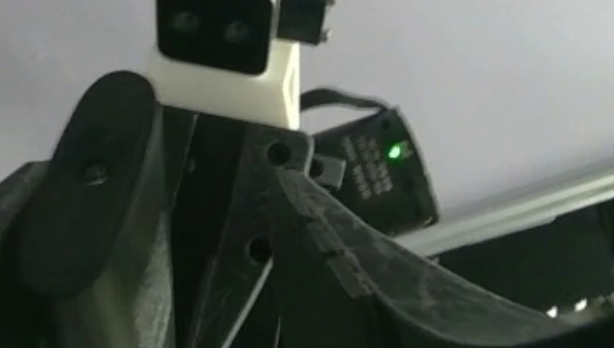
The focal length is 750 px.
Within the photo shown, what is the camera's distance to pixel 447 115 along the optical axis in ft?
2.77

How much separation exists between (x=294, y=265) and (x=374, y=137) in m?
0.22

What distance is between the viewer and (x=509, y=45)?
32.11 inches

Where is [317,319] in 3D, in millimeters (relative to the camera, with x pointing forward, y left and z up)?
(103, -1, -19)

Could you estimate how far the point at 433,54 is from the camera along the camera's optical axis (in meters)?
0.81

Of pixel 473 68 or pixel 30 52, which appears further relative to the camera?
pixel 473 68

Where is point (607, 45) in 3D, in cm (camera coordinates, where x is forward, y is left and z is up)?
(83.6, -31.0, 13.7)

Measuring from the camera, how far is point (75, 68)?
732mm

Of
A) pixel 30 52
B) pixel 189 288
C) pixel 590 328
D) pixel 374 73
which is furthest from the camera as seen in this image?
pixel 374 73

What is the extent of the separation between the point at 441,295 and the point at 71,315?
56 mm

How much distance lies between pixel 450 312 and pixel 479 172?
2.731 ft

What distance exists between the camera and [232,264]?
0.23 m

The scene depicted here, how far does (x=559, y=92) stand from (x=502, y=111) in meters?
0.06

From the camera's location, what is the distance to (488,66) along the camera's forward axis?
0.82m

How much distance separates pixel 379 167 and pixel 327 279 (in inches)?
9.53

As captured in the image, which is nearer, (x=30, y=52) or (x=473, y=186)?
(x=30, y=52)

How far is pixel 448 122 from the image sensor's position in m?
0.85

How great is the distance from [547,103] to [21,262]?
81.4 cm

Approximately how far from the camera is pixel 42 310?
113mm

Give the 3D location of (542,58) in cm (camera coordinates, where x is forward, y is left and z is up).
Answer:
(83.1, -24.3, 12.4)

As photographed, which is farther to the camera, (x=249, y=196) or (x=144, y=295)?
(x=249, y=196)

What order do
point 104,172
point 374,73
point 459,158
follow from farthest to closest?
point 459,158 → point 374,73 → point 104,172

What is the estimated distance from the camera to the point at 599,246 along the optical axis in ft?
3.45
